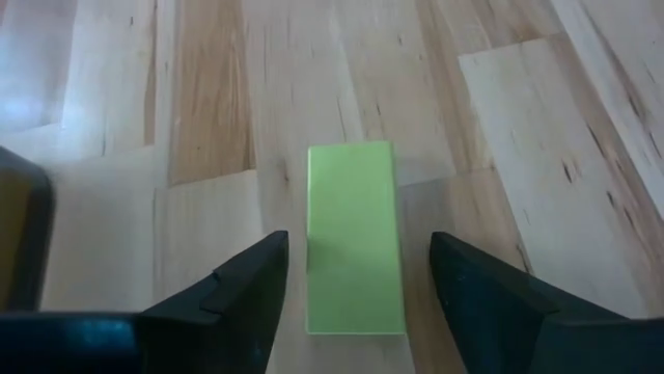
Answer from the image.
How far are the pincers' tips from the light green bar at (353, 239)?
The fingertips are 0.9 cm from the light green bar at (353, 239).
